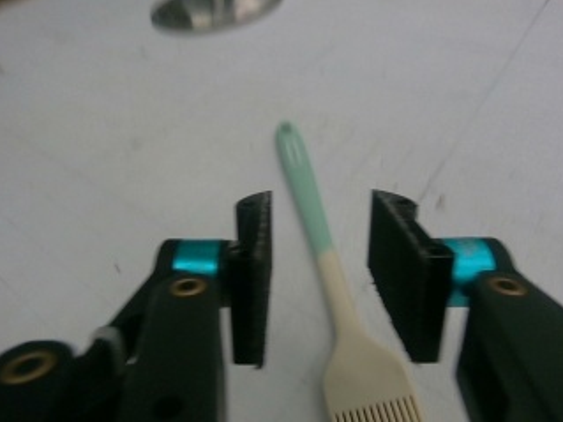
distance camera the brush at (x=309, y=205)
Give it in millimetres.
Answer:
approximately 205 millimeters
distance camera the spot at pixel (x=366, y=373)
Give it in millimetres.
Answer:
approximately 144 millimeters
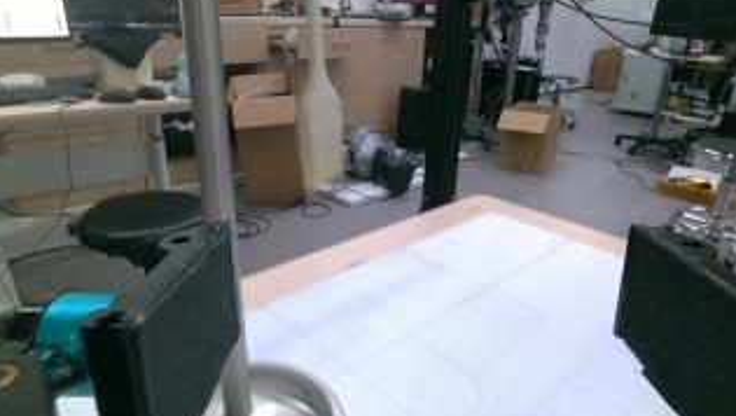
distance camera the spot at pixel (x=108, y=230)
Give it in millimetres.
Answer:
approximately 1159 millimeters
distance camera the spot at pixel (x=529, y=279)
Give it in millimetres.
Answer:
approximately 570 millimeters
